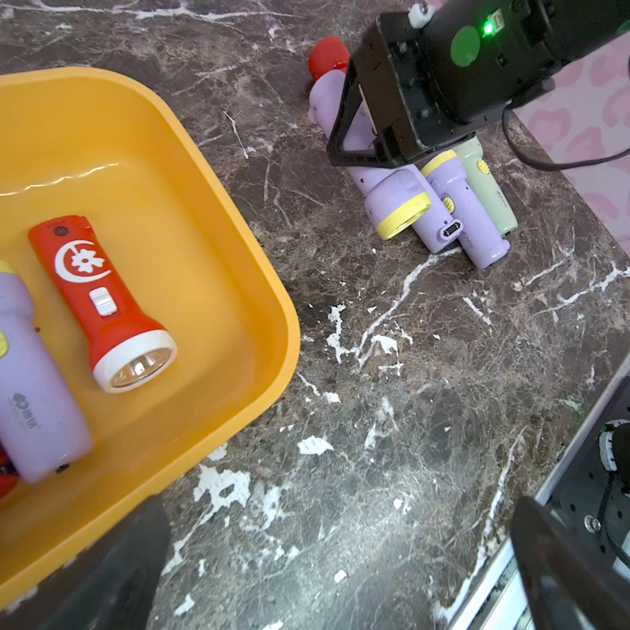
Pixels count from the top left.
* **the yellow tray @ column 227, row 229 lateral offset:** left: 7.5 centimetres
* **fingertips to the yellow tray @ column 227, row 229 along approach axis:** 17.4 centimetres
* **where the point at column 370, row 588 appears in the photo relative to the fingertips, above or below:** below
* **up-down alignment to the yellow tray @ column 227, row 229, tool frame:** up: 2.8 centimetres
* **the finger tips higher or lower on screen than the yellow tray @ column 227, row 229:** lower
